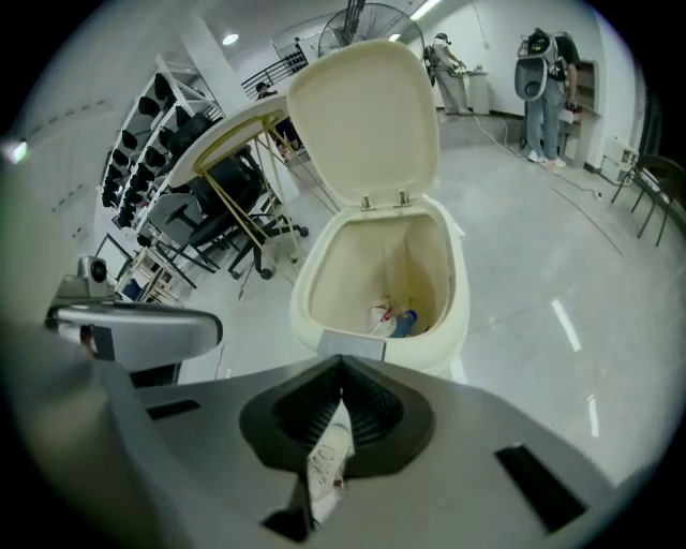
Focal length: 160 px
Question: Tell me the distance from the viewpoint to the bin at (458,282).
1: 28.9 cm
2: 14.9 cm
Answer: 2

Question: Tell me the distance from the viewpoint to the surface at (465,209).
1: 35.3 cm
2: 16.8 cm
3: 8.0 cm
4: 74.2 cm
Answer: 4

Question: Tell me the distance from the viewpoint to the surface at (328,283).
1: 56.3 cm
2: 26.9 cm
3: 12.9 cm
Answer: 2

Question: Tell me the distance from the viewpoint to the surface at (452,344).
1: 12.8 cm
2: 7.9 cm
Answer: 1

Question: Tell me the distance from the viewpoint to the surface at (432,354).
1: 20.0 cm
2: 12.7 cm
Answer: 2

